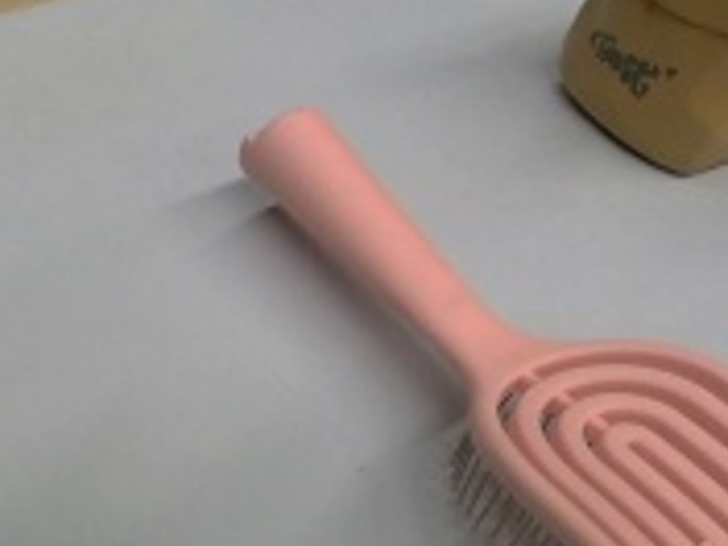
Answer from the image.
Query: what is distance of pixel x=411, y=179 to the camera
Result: It's roughly 317 mm from the lens.
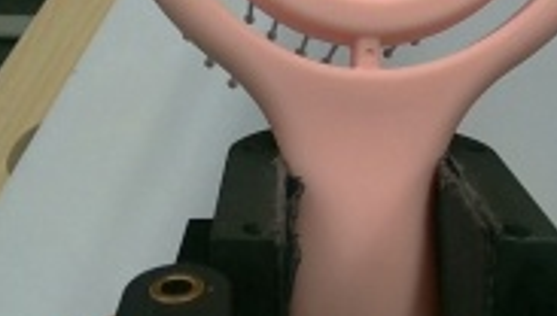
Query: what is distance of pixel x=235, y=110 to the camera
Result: It's roughly 378 mm from the lens.
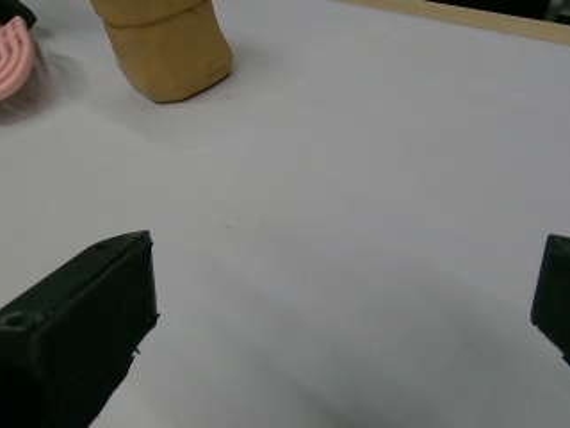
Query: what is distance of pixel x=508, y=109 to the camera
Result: It's roughly 247 mm from the lens.
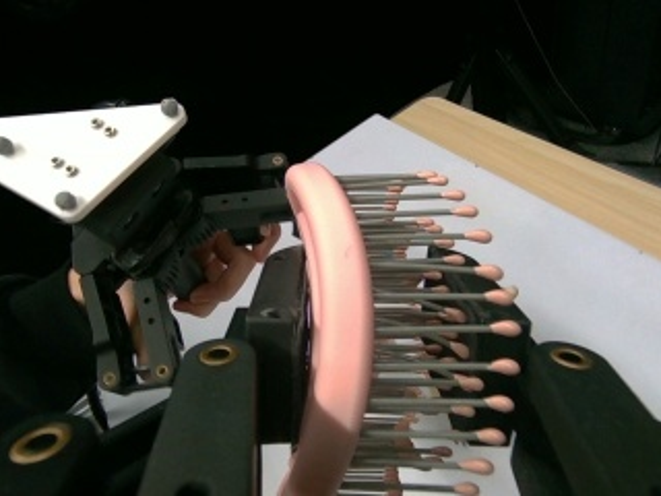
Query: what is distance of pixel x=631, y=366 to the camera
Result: It's roughly 345 mm from the lens.
